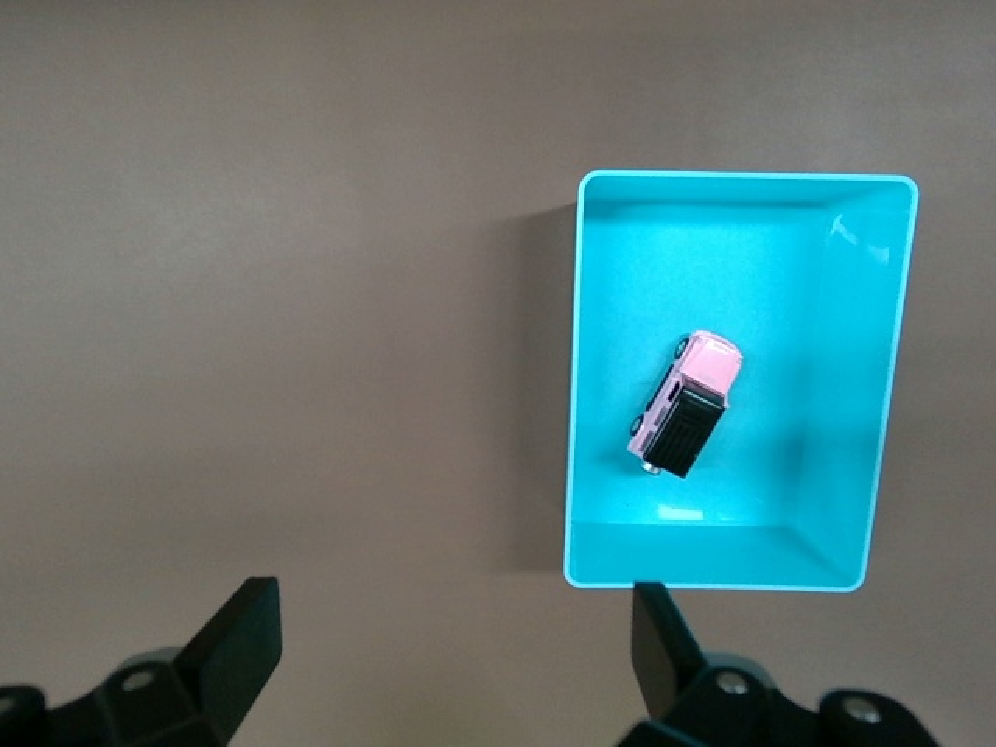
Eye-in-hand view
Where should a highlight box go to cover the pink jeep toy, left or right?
Right
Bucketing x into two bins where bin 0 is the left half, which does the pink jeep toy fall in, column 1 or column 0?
Column 1
